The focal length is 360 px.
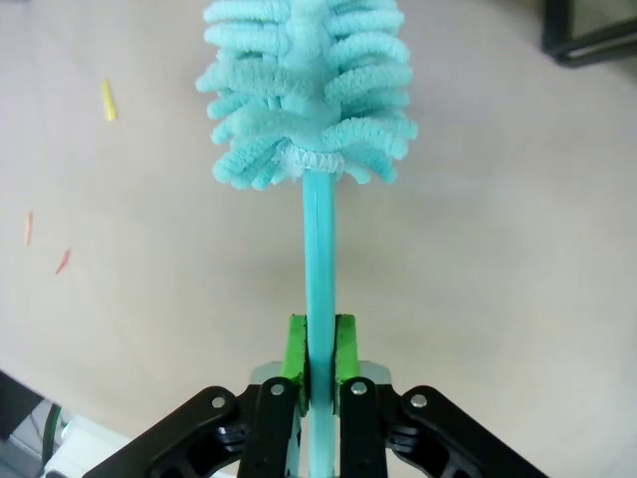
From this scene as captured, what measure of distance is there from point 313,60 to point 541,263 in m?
0.20

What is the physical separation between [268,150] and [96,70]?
0.19m

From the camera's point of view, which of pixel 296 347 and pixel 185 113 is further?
pixel 185 113

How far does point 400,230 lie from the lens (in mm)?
215

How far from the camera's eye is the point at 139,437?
81 mm

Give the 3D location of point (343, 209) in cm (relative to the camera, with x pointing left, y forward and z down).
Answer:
(-1.5, 21.4, -2.2)

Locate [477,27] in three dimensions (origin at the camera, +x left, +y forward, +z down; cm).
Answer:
(-9.4, 17.1, -12.9)

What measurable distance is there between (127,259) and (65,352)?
15.2cm

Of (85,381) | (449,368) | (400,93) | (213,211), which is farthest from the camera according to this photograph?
(85,381)

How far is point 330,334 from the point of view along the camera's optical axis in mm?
121

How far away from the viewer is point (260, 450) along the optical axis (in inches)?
3.03

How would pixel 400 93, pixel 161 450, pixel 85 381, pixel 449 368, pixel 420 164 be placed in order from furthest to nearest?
1. pixel 85 381
2. pixel 449 368
3. pixel 420 164
4. pixel 400 93
5. pixel 161 450

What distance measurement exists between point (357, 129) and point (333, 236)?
36 millimetres

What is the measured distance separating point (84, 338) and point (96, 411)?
105 millimetres

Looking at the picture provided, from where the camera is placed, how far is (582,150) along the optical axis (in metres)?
0.18

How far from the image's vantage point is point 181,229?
22.8 cm

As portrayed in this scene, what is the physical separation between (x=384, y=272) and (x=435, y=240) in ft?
0.12

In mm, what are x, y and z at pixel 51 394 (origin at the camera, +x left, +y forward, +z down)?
(314, 312, 175)

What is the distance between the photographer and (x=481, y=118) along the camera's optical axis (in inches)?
7.42

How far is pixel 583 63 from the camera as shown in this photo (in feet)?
0.49

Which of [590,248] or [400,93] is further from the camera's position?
[590,248]

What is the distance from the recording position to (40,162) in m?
0.22

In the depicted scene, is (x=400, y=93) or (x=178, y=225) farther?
(x=178, y=225)
